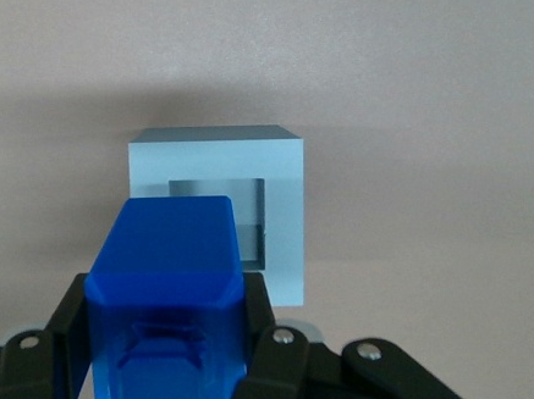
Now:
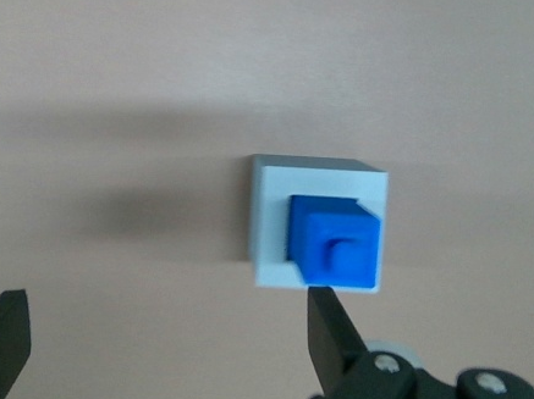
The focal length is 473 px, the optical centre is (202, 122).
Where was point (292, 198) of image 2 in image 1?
[171, 183]
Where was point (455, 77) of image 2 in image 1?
[408, 9]
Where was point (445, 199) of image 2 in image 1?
[400, 172]
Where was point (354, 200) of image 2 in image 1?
[260, 183]
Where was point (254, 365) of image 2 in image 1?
hidden
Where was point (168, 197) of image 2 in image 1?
[35, 187]
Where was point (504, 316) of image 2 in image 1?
[479, 317]
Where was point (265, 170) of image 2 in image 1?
[131, 148]
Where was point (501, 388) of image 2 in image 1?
on the gripper
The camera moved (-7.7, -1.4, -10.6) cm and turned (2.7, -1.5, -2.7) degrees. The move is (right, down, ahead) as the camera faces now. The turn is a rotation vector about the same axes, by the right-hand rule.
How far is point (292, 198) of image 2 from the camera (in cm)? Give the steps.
In image 1: (171, 183)
Lens distortion: small
Without the rotation = (171, 183) rotated by (-2.7, 1.5, 2.7) degrees = (180, 204)
Shift in x = 180 - 292 = -112 px
Pixels from centre = 180 - 202 = -22 px
Depth = (focal length · move right - pixels from centre · move ahead) / shift = (473 · (-7.7) - (-22) · (-10.6)) / (-112) = (-3642.1 - 233.2) / (-112) = -3875.3 / (-112) = 34.6 cm
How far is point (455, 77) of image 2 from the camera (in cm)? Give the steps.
In image 1: (408, 9)
Lens distortion: small
Without the rotation = (408, 9) rotated by (-2.7, 1.5, 2.7) degrees = (425, 41)
Shift in y = 41 - 77 = -36 px
Pixels from centre = 41 - 122 = -81 px
Depth = (focal length · move down - pixels from centre · move ahead) / shift = (473 · (-1.4) - (-81) · (-10.6)) / (-36) = (-662.2 - 858.6) / (-36) = -1520.8 / (-36) = 42.2 cm
